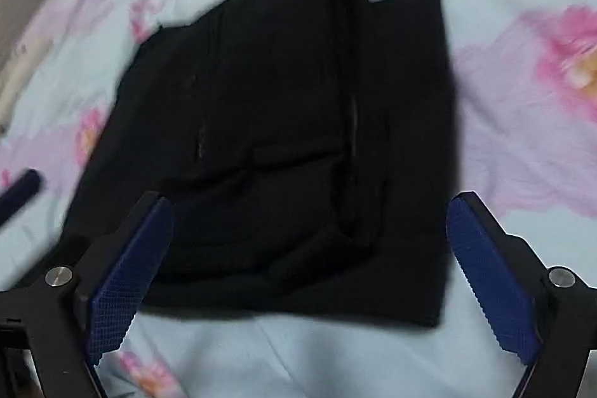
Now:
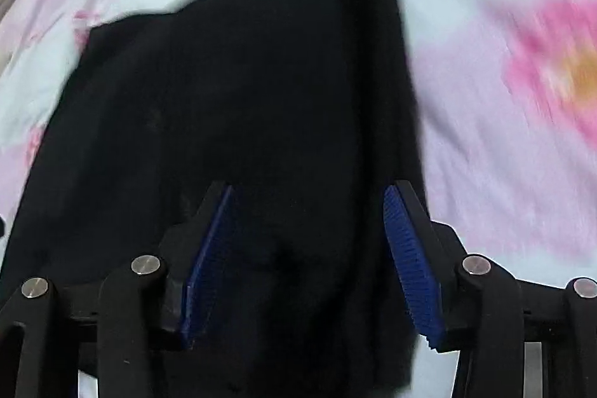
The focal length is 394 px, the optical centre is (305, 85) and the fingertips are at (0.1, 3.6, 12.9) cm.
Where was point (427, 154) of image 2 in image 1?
[467, 130]
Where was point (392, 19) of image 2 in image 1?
[440, 22]
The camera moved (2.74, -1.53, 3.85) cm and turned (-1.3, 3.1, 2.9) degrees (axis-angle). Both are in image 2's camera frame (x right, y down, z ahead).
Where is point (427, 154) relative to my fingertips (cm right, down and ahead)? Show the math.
Same point in image 1: (467, 130)
Lens distortion: small
Without the rotation = (467, 130) rotated by (1.3, -3.1, -2.9) degrees = (444, 113)
Shift in y = 113 - 154 = -41 px
Pixels from centre = 113 - 85 = 28 px
Depth = (focal length * move down - pixels from centre * move ahead) / shift = (394 * (-1.53) - 28 * 3.85) / (-41) = (-602.82 - 107.8) / (-41) = -710.62 / (-41) = 17.3 cm
Right of the camera ~ 5.6 cm
Down from the camera ~ 3.1 cm
Offset = (right, down, depth) - fingertips = (5.6, 3.1, 17.3) - (0.1, 3.6, 12.9) = (5.5, -0.5, 4.4) cm
Would the fingertips close on that exact spot? no
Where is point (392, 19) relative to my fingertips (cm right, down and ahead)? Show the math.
Same point in image 1: (440, 22)
Lens distortion: too large to triangulate
Depth ~ 20.8 cm
Right of the camera ~ 4.7 cm
Down from the camera ~ -3.6 cm
Offset = (right, down, depth) - fingertips = (4.7, -3.6, 20.8) - (0.1, 3.6, 12.9) = (4.6, -7.2, 7.9) cm
Would the fingertips close on that exact spot? no
